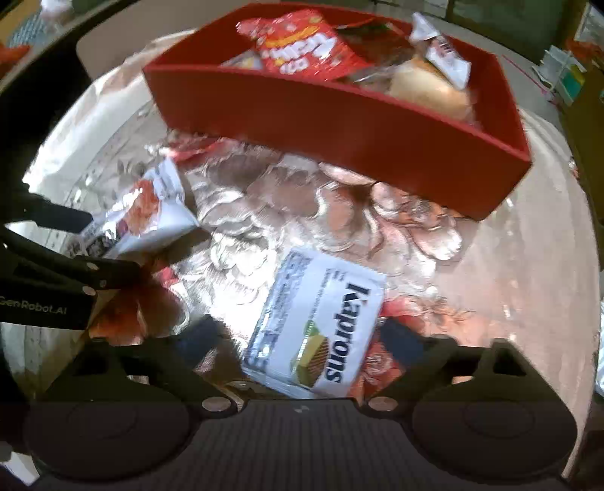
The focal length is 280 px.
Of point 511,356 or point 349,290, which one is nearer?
point 511,356

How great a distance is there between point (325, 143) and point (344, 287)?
98mm

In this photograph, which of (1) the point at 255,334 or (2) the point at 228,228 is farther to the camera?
(2) the point at 228,228

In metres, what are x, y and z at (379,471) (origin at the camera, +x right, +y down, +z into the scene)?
(0.013, 0.037, 0.036)

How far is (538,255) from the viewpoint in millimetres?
166

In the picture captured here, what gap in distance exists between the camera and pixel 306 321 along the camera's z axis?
140 mm

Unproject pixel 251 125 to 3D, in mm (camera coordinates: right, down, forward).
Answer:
(-37, -95, 188)

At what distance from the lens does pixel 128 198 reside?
166 mm

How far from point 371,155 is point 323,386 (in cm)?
14.1

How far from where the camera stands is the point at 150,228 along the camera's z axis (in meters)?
0.154

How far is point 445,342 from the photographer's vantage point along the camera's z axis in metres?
0.086

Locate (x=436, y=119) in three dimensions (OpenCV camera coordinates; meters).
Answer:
(0.072, -0.073, 0.126)

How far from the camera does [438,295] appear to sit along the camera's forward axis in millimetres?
159

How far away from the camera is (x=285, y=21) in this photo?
0.579 feet

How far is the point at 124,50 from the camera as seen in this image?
10.65 inches

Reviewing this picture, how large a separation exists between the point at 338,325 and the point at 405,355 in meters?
0.043

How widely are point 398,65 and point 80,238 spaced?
26.1cm

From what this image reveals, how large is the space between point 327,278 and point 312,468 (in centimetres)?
11.3

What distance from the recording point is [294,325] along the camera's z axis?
0.457 feet

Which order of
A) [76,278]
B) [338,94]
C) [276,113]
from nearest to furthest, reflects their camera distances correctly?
[76,278] → [338,94] → [276,113]

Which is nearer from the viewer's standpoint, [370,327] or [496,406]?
[496,406]

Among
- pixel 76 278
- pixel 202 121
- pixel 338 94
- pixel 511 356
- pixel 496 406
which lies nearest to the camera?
pixel 496 406

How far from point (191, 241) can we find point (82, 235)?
3.48 inches
